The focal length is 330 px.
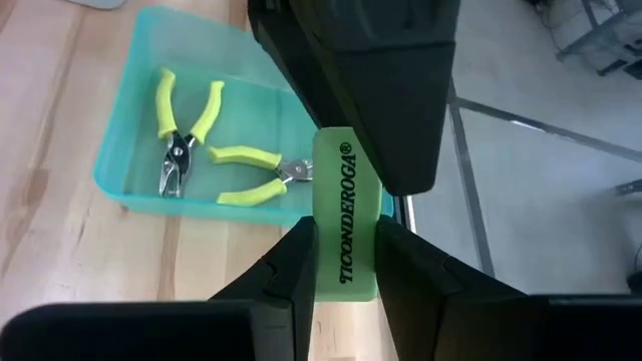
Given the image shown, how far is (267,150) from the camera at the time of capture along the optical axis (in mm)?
362

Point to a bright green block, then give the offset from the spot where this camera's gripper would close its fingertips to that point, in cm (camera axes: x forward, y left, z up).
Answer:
(345, 201), offset (-1.0, 0.2, 1.2)

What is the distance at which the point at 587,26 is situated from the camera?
254.7cm

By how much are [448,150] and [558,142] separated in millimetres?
1024

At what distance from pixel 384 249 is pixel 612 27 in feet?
10.973

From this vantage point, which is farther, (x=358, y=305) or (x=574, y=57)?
(x=574, y=57)

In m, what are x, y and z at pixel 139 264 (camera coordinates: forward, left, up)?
(0.278, 0.152, -0.073)

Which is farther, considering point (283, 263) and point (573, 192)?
point (573, 192)

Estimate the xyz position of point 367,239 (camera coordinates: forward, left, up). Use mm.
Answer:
(101, -15, -19)

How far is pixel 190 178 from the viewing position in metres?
0.316

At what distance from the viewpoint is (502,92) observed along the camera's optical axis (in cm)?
213.1

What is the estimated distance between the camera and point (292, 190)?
35.5 centimetres

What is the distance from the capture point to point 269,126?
0.374 metres

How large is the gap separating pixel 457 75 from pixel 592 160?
1.204 meters

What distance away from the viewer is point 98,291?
260mm

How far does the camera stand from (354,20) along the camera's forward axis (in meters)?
0.066

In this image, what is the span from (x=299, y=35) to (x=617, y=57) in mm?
3766

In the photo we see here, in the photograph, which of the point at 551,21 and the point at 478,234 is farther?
the point at 551,21
